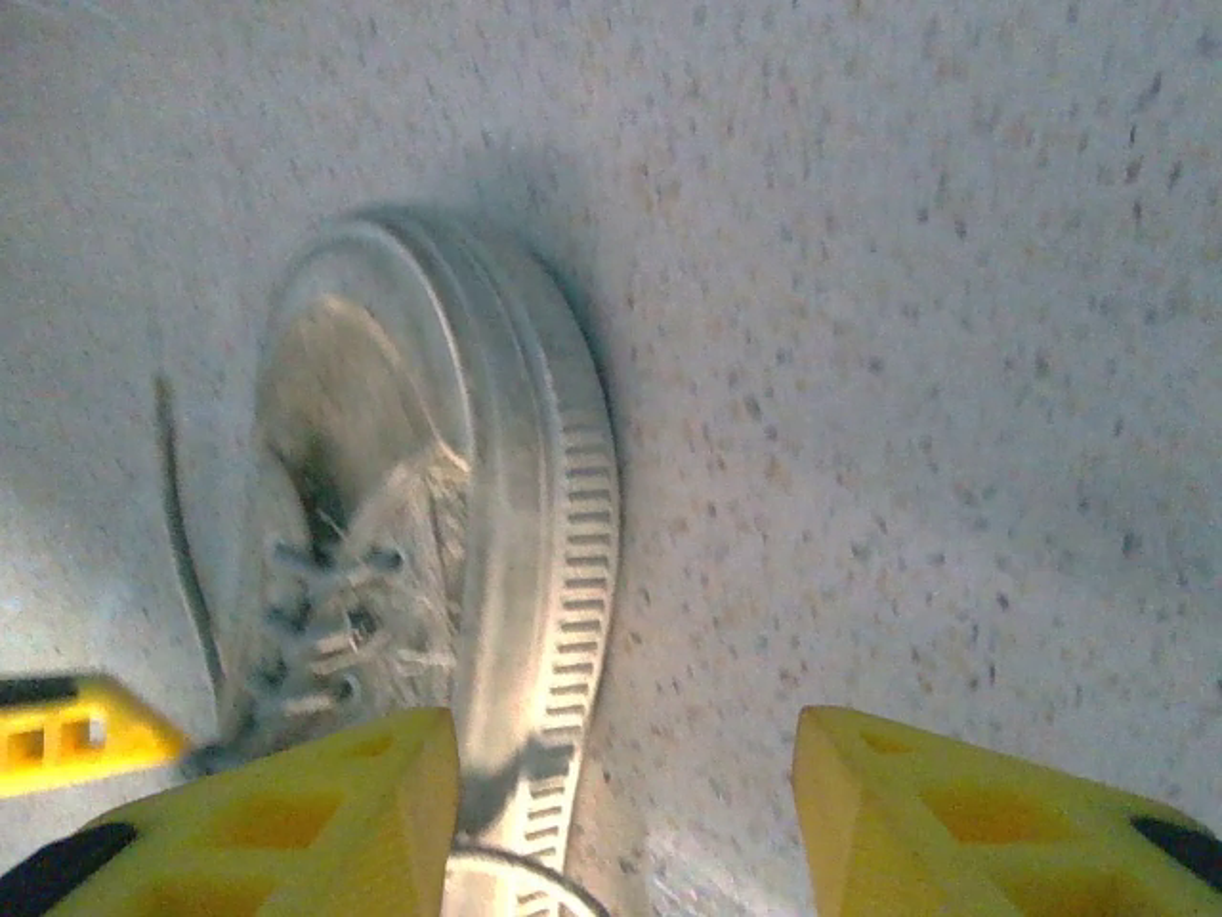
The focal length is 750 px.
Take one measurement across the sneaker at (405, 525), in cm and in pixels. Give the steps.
True size ~ 9.6 cm
Edge pixels: (250, 498), (614, 563)
Size in the image = sqrt((614 - 250)**2 + (563 - 498)**2) = 370 px
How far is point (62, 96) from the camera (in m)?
0.399
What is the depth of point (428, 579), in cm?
16.0
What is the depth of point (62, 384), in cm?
37.2
